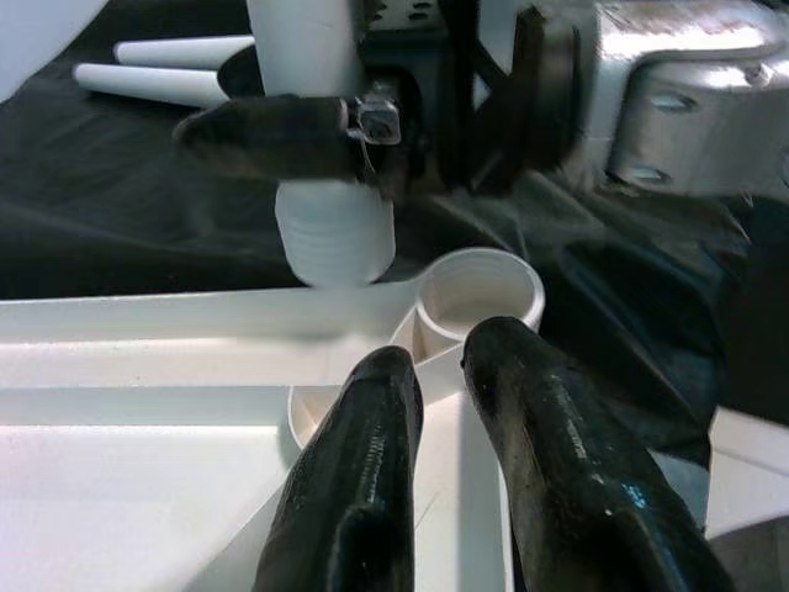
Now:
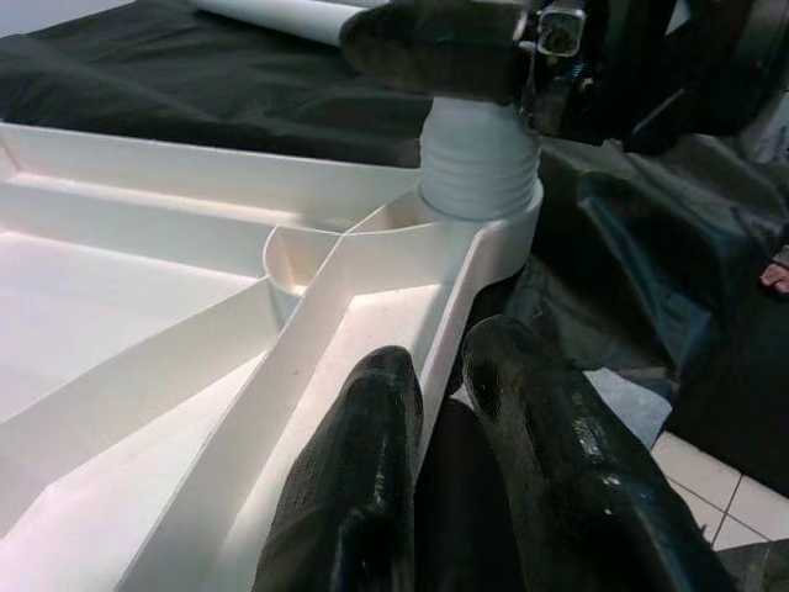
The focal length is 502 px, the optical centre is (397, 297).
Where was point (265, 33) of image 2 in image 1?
[178, 114]
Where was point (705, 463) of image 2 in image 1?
hidden
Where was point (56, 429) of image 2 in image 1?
out of view
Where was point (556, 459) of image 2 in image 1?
on the gripper
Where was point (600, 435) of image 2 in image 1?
on the gripper
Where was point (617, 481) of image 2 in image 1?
on the gripper
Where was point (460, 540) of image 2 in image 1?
out of view
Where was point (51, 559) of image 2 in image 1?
out of view
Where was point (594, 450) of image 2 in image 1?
on the gripper
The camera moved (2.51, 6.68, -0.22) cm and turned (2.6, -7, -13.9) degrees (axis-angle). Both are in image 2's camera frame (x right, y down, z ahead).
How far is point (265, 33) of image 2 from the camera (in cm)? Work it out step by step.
Match in image 1: (178, 114)
Lens distortion: small
With the camera's turn undone = (178, 114) rotated by (-2.6, 7, 13.9) degrees = (294, 108)
Parallax in y = 108 - 33 = 75 px
Pixels from centre = 108 - 297 = -189 px
Depth = (focal length × move down - pixels from centre × move ahead) / parallax = (502 × 6.68 - (-189) × (-0.22)) / 75 = (3353.36 - 41.58) / 75 = 3311.78 / 75 = 44.2 cm
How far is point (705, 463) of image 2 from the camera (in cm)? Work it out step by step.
Match in image 1: hidden, so can't triangulate
Depth ≈ 84.9 cm
